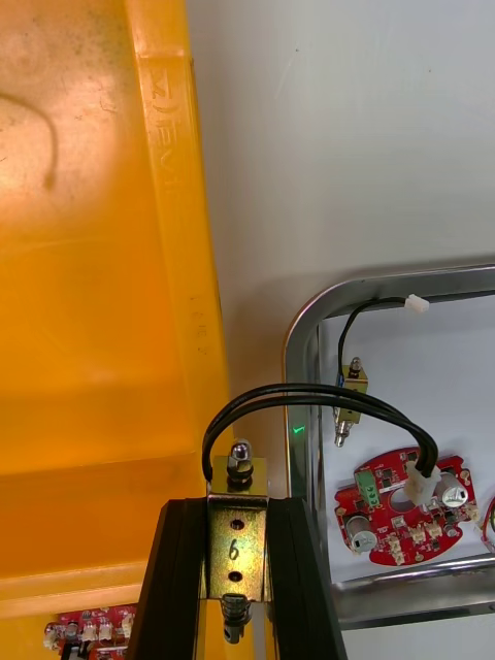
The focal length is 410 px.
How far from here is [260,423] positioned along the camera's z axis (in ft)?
0.80

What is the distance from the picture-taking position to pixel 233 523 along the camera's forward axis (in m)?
0.10

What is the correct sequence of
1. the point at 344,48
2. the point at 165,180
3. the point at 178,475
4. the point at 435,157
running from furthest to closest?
the point at 178,475 > the point at 435,157 > the point at 344,48 > the point at 165,180

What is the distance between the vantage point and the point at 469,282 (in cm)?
18.5

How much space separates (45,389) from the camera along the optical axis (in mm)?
224

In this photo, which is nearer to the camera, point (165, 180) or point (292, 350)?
point (165, 180)

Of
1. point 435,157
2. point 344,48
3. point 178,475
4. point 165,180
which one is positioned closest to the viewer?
point 165,180

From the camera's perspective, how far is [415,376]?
0.24m

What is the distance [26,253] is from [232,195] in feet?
0.34

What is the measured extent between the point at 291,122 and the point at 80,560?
0.23 meters

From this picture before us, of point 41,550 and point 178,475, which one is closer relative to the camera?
point 41,550

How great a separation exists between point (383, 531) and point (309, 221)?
0.21 meters

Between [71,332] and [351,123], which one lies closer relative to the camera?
[351,123]

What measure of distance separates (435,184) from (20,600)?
285 millimetres

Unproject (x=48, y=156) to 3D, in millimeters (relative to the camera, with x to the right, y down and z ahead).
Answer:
(-84, -73, 180)

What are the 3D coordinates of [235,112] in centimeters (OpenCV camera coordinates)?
(-0.1, -9.3, 18.1)

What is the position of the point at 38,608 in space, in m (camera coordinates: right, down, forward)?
(-0.096, 0.140, 0.194)

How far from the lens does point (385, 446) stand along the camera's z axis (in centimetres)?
25.5

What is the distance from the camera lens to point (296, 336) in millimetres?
192

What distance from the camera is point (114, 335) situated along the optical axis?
0.21 meters

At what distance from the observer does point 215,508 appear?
0.10m

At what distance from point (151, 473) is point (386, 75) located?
9.37 inches

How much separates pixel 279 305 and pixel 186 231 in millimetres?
95
